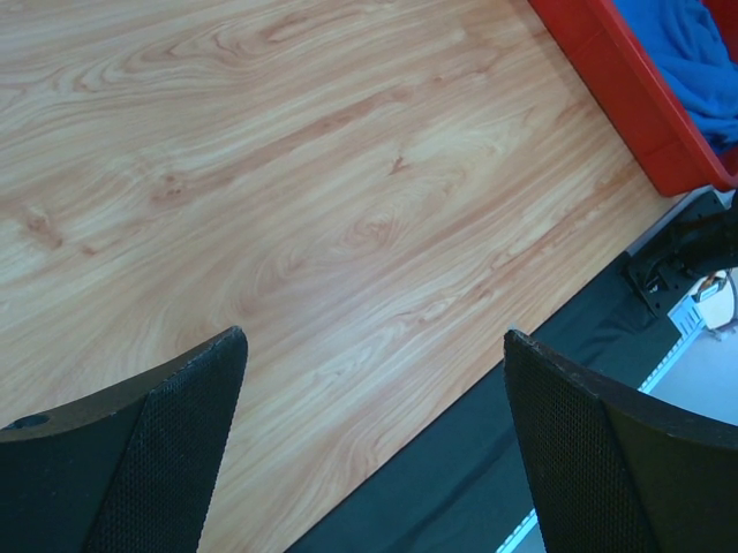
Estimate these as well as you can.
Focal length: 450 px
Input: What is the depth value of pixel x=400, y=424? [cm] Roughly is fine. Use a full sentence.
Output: Pixel x=400, y=424 appears at a camera distance of 37 centimetres.
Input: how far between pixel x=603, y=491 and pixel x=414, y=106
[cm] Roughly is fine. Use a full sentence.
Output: Pixel x=414, y=106 lies at a distance from pixel x=603, y=491 of about 41 centimetres.
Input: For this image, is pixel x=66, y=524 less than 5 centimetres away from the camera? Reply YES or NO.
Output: NO
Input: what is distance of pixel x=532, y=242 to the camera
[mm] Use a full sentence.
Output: The distance between the lens and pixel x=532, y=242 is 455 millimetres.
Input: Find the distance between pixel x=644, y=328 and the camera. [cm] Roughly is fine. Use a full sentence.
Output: The distance between the lens and pixel x=644, y=328 is 48 centimetres.
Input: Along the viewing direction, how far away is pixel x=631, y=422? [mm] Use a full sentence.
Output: Along the camera's viewing axis, pixel x=631, y=422 is 78 millimetres out.
